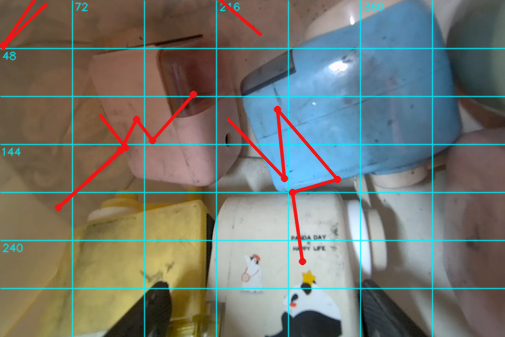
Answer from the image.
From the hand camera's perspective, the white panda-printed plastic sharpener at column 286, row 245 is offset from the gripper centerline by 0.013 meters up.
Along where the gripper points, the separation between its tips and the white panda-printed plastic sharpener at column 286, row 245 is 0.012 meters.
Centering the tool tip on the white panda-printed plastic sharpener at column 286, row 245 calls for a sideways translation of 0.008 meters right.
